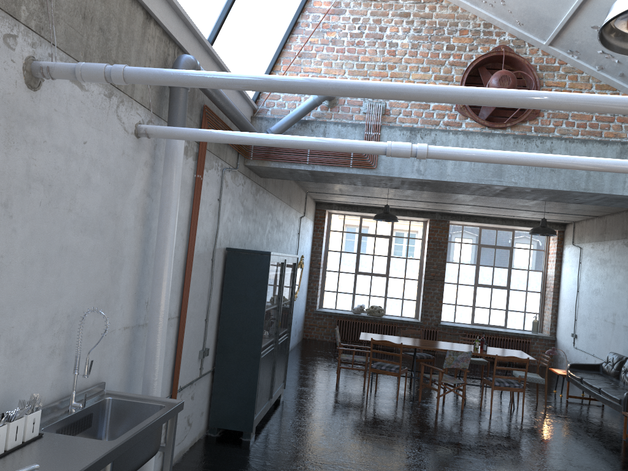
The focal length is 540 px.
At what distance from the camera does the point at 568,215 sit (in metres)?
12.9

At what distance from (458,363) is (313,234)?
729 cm

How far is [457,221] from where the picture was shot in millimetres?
15159

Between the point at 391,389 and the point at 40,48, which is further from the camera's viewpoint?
the point at 391,389

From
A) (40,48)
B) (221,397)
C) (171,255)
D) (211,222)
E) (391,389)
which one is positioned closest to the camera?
(40,48)

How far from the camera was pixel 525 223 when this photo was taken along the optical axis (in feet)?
48.6

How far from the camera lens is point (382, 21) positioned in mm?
7295

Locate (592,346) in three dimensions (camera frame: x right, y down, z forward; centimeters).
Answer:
(622, 247, 1214)

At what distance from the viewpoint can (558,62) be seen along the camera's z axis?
700 centimetres

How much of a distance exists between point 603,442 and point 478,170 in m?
4.56

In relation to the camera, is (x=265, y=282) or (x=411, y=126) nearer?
(x=265, y=282)

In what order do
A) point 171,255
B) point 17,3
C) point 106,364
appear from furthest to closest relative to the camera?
point 171,255 > point 106,364 > point 17,3

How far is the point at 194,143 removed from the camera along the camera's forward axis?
5366mm

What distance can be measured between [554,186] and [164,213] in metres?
4.91

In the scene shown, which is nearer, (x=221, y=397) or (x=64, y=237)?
(x=64, y=237)

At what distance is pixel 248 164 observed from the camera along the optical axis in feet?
23.9

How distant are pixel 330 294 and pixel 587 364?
24.2 ft

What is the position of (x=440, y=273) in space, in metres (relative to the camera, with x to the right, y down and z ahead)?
(3.51, 1.05, 15.08)

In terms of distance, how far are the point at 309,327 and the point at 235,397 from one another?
8.88 m

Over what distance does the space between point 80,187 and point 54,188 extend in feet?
0.87

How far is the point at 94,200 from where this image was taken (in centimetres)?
362

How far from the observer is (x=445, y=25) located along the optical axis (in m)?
7.19

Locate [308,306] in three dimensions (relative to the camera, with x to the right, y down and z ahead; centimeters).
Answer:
(-15, 203, 1546)
